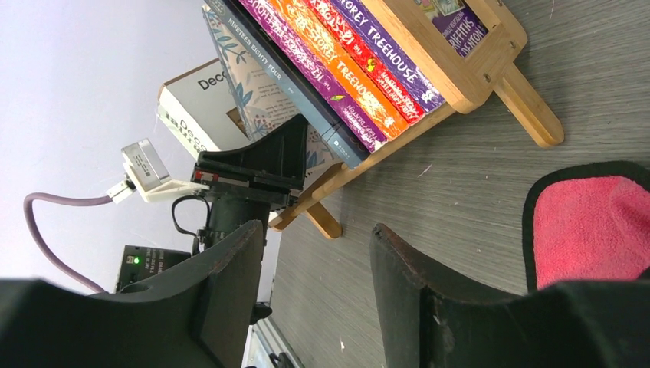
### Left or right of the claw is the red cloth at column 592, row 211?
right

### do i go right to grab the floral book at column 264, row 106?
no

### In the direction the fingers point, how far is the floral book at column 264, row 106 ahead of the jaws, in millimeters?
199

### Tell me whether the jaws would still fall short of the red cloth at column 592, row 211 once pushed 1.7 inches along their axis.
yes

